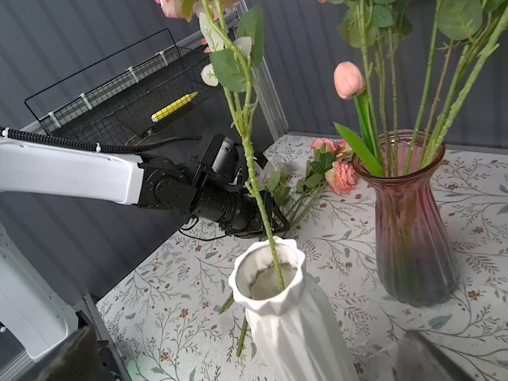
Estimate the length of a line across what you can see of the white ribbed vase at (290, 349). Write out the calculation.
Real size ≈ 7.3 cm
Edge pixels: (265, 362), (339, 327)
Apparent size = √((339 - 265)² + (362 - 327)²) = 82 px
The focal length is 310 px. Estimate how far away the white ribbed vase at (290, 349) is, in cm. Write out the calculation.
Depth = focal length · real size / apparent size = 310 · 7.3 / 82 = 27.6 cm
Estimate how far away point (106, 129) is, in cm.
72.5
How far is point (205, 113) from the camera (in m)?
0.90
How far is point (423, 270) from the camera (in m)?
0.39
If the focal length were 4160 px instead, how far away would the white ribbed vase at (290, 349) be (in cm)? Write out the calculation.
Depth = focal length · real size / apparent size = 4160 · 7.3 / 82 = 370.3 cm
